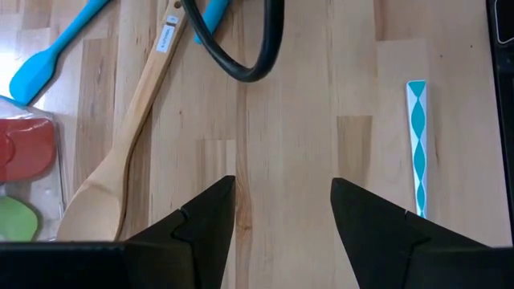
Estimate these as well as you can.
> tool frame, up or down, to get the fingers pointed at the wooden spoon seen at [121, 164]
down
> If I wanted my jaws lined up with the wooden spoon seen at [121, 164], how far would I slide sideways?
left by 14.9 cm
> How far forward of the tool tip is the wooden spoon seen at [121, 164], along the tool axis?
14.3 cm
